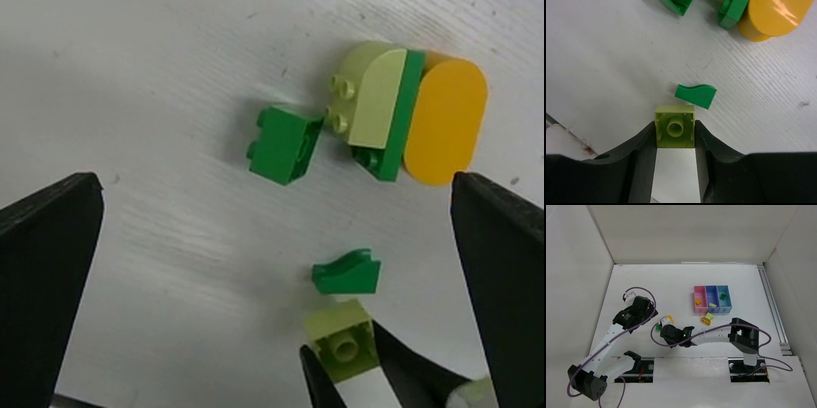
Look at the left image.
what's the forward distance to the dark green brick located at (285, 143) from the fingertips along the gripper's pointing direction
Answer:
77 mm
